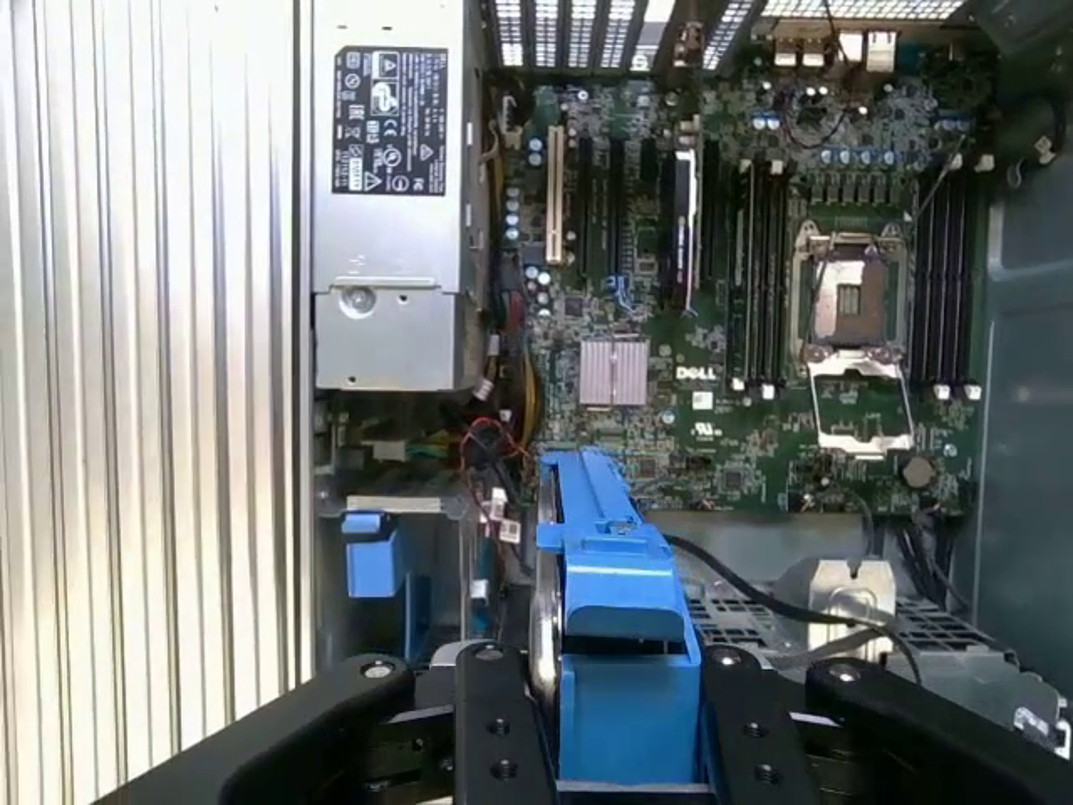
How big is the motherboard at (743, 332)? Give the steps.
Physical span ≈ 29.1 cm
Endpoints: (742, 508), (746, 71)
Span in the image = √((746 − 742)² + (508 − 71)²) = 437 px
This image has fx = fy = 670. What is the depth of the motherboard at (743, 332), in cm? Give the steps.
Depth = focal length × physical span / span in the image = 670 × 29.1 / 437 = 44.6 cm
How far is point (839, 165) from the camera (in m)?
0.435
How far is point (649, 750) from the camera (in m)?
0.102
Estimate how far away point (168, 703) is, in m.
0.485
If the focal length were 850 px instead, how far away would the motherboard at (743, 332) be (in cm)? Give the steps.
Depth = focal length × physical span / span in the image = 850 × 29.1 / 437 = 56.6 cm
